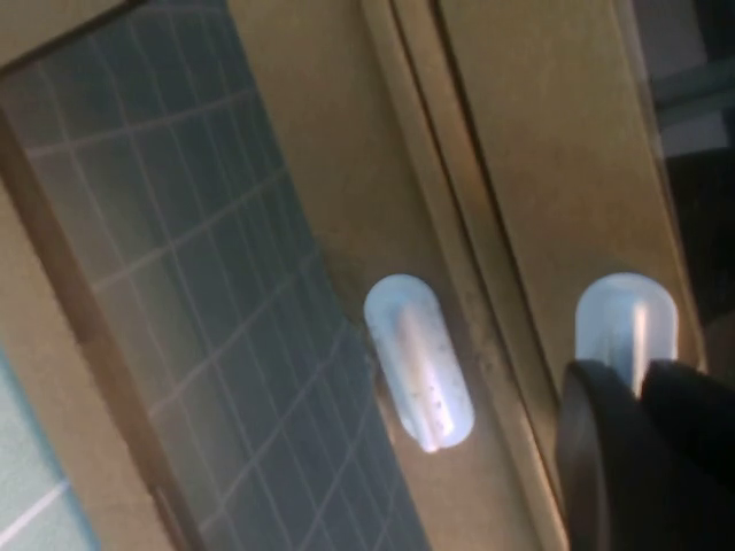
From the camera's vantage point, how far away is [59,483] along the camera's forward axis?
211 millimetres

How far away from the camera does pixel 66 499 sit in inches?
8.33

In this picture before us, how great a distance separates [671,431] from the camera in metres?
0.097

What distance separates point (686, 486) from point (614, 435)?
1.4cm

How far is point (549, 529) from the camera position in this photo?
14.6 centimetres

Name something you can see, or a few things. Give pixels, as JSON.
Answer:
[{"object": "window", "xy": [195, 288]}, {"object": "pale handle", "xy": [419, 363]}]

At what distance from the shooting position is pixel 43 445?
0.209m

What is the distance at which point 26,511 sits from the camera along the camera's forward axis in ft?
0.659

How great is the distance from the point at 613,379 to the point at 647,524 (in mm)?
46

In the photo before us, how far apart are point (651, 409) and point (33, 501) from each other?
0.176 m

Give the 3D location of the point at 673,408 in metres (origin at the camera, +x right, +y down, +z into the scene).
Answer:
(0.045, 0.018, 0.100)

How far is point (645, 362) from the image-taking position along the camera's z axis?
0.115 m

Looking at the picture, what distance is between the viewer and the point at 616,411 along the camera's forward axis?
9.3 cm

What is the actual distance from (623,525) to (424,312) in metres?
0.071

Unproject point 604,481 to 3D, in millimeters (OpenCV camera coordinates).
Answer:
(26, 21, 74)
